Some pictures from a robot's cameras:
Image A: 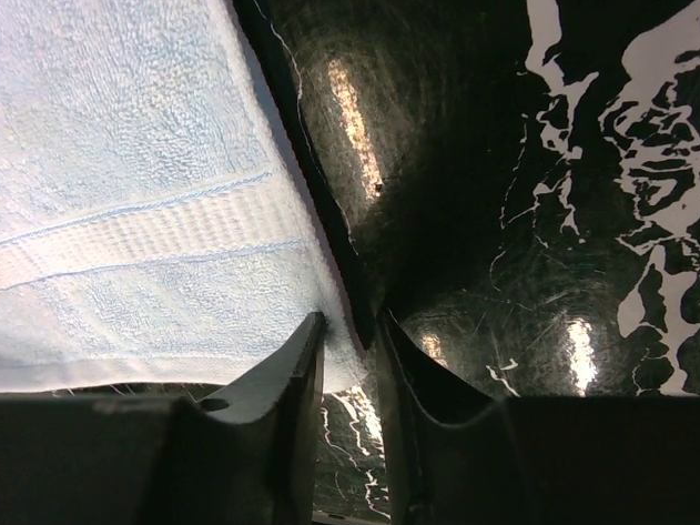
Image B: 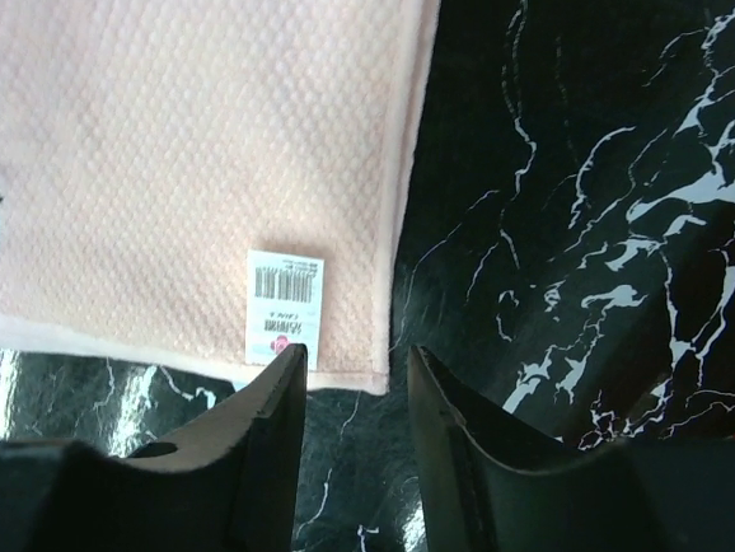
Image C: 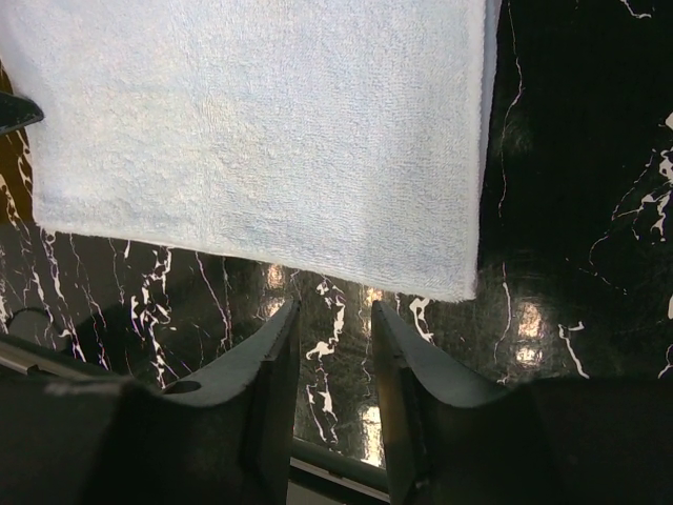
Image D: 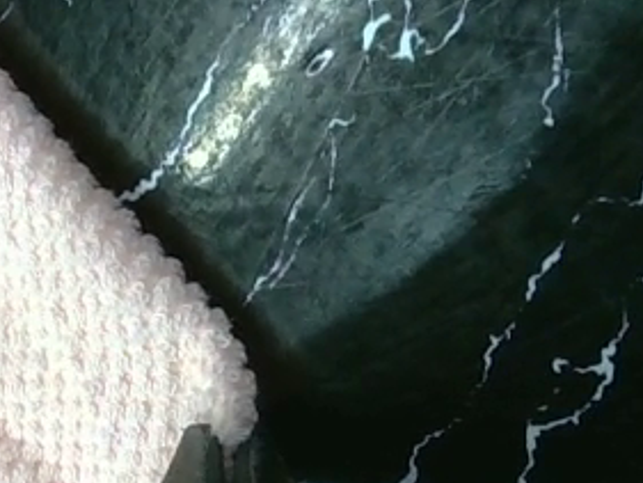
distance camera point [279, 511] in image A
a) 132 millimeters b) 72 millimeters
b
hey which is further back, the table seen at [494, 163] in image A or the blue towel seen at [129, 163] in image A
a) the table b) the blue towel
b
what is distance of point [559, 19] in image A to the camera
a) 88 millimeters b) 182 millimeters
a
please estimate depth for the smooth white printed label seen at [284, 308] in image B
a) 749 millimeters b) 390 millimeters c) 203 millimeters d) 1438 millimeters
c
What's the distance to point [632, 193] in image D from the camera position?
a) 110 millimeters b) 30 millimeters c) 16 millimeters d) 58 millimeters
a
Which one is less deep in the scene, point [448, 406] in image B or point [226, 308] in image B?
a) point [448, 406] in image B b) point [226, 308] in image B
a
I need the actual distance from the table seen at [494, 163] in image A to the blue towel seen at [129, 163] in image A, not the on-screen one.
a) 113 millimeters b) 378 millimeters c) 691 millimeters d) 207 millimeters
a
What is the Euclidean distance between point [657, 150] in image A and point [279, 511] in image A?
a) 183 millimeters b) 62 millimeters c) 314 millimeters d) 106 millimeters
d
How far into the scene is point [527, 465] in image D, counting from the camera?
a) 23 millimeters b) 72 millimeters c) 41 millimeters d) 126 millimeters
d
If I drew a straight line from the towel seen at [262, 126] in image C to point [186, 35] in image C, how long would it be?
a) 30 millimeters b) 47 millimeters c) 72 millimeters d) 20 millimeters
c
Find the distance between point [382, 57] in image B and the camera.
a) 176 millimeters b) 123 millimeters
a
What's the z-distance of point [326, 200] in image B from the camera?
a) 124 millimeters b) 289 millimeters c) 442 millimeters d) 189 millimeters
d
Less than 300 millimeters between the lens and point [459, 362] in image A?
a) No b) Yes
b
